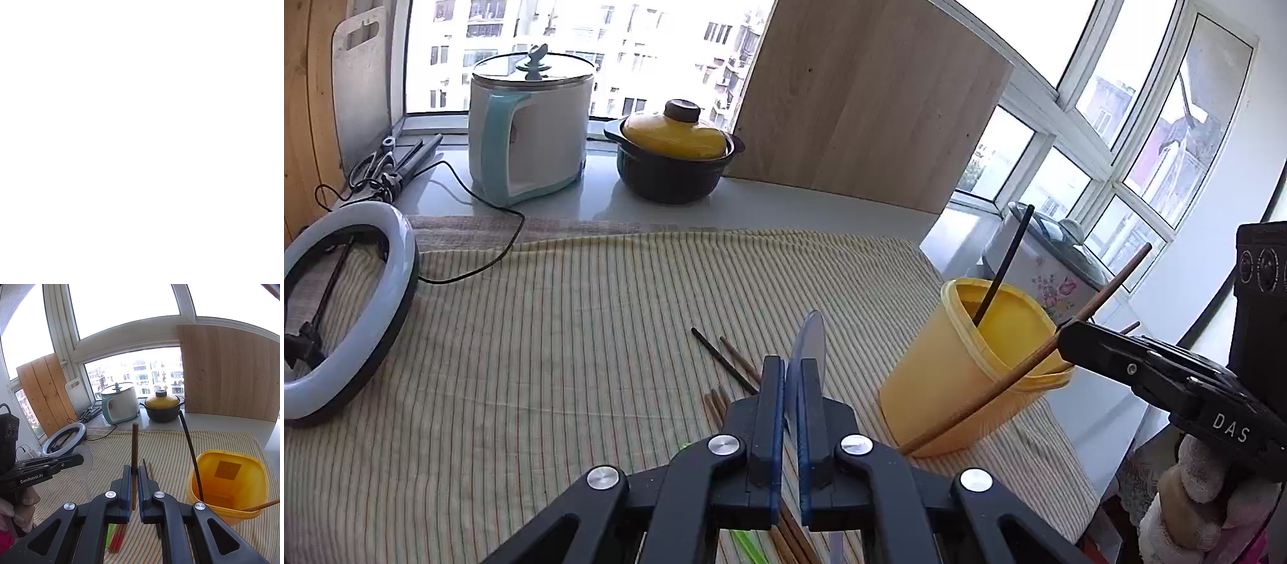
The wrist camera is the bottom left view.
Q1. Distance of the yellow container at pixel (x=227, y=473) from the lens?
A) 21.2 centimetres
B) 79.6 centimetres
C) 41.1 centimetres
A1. A)

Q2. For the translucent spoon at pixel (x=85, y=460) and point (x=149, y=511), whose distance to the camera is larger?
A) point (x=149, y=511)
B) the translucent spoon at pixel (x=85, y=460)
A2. B)

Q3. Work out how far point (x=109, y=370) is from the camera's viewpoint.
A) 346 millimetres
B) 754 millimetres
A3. B)

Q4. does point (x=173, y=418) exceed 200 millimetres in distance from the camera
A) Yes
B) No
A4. A)

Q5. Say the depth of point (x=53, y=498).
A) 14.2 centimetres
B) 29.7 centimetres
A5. B)

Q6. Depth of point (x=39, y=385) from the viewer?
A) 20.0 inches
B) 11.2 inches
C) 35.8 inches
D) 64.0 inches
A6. A)

